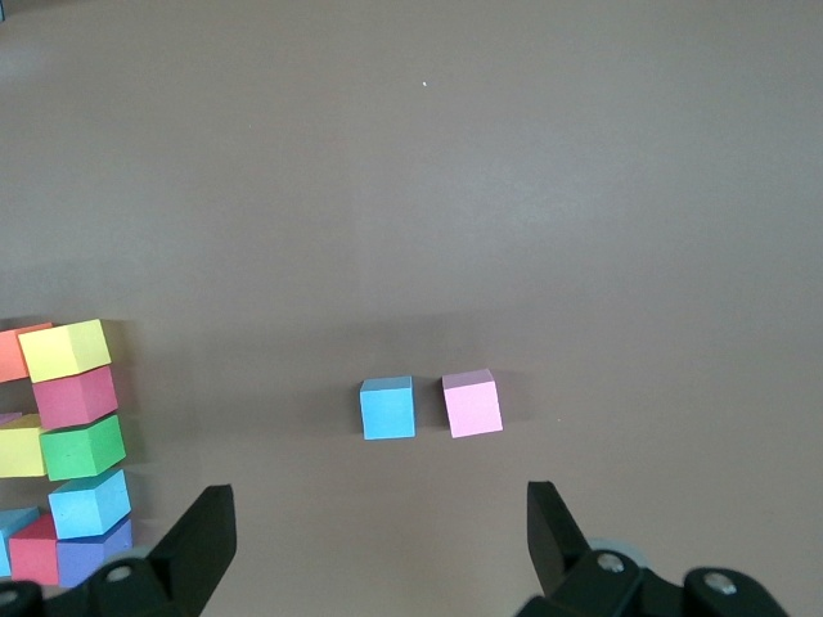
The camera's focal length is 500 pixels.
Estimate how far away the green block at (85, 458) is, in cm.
61.5
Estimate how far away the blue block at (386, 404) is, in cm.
60.2
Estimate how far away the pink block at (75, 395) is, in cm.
61.7
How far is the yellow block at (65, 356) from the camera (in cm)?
59.2
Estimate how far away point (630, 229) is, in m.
0.61
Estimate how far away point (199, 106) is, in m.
0.61
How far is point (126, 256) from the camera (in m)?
0.64
